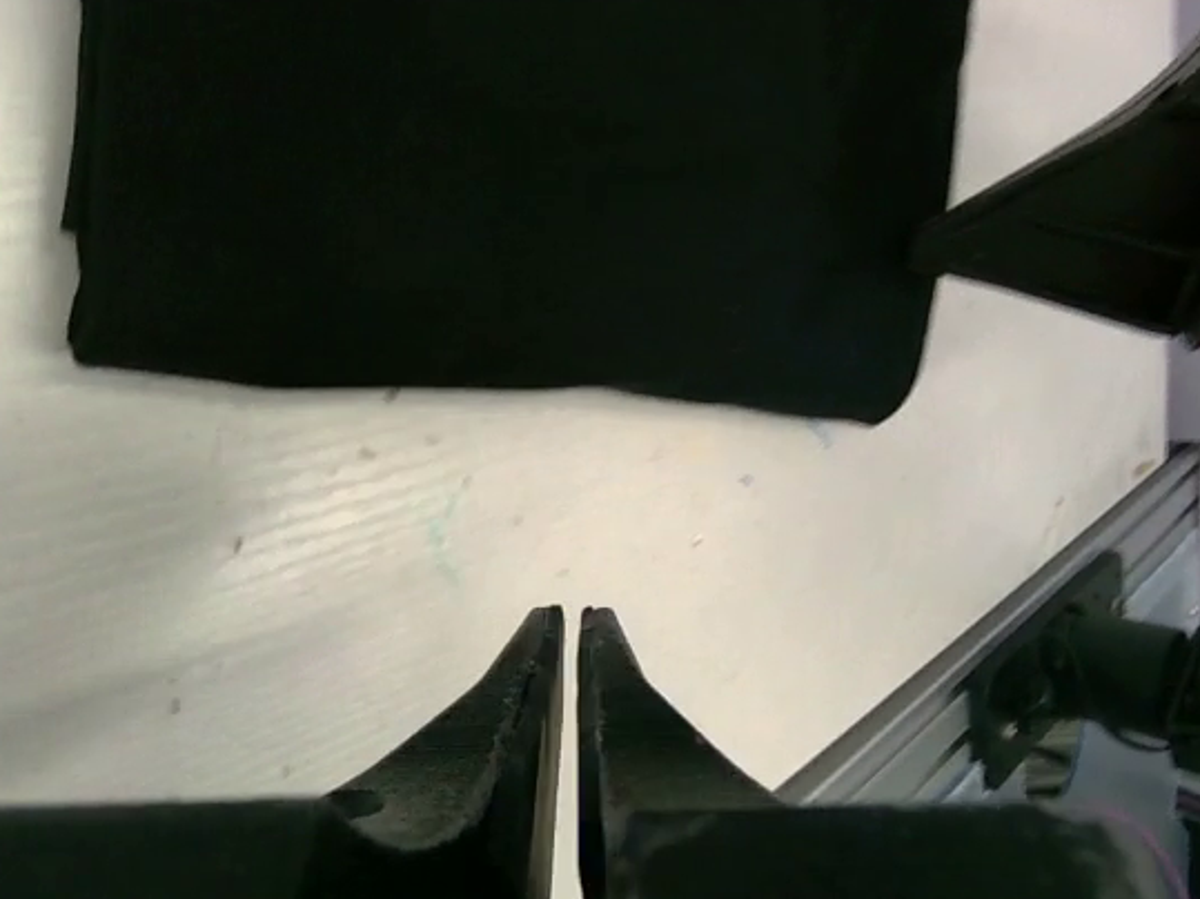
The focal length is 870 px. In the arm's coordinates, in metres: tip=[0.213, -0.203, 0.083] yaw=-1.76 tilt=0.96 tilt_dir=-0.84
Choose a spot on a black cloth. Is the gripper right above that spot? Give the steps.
Black cloth: pixel (381, 159)
Where the gripper would land: (364, 539)
Gap right in the picture ≈ 0.004 m
Gap up in the picture ≈ 0.087 m
Picture right, in the arm's axes = (cos(yaw), sin(yaw)) = (cos(-1.76), sin(-1.76)) = (-0.188, -0.982)
Picture up, in the arm's axes = (-sin(yaw), cos(yaw)) = (0.982, -0.188)
Move = gap right * picture right + gap up * picture up = 0.004 * (-0.188, -0.982) + 0.087 * (0.982, -0.188) = (0.085, -0.020) m
Target = tip + move = (0.213, -0.203) + (0.085, -0.020) = (0.298, -0.223) m
Distance to move = sqrt(0.085^2 + (-0.020)^2) = 0.087 m
Lined up (within 0.02 m)? 0.087 >= 0.02, so no
